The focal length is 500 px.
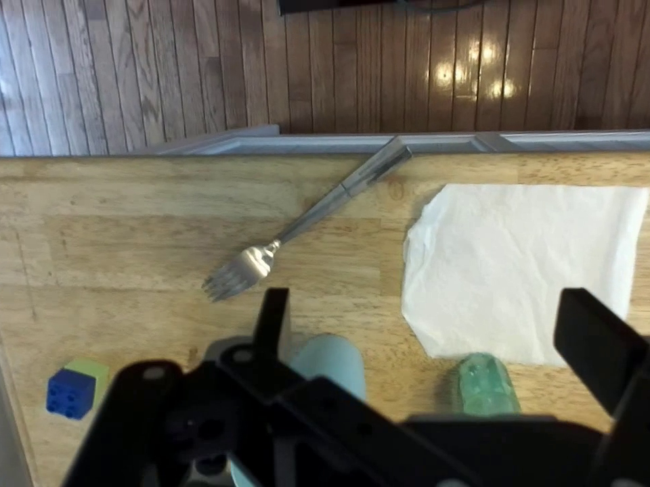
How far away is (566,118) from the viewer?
117.8cm

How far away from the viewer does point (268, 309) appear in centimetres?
14.0

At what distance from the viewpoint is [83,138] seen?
141.6 centimetres

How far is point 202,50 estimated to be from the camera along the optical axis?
127.1cm

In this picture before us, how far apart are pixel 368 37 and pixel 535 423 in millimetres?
1220

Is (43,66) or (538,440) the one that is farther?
(43,66)

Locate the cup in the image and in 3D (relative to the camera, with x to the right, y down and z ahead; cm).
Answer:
(334, 362), at (0.7, 8.8, 36.5)

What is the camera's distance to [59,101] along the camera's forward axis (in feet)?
4.560

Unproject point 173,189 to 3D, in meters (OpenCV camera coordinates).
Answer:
(-0.121, -0.044, 0.399)

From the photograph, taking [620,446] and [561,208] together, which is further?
[561,208]

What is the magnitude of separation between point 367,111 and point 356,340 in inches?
37.02

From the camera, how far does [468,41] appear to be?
3.801 feet

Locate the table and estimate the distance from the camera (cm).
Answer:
[347,270], 39.6 cm

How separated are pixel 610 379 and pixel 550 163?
0.254 metres

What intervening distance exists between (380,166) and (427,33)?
36.91 inches

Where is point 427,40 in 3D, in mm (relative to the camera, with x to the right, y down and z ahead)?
(243, -480, 1174)

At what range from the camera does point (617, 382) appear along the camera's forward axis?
0.126 m

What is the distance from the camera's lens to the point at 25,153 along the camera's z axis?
1.474 metres

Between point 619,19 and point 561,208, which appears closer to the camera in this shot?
point 561,208
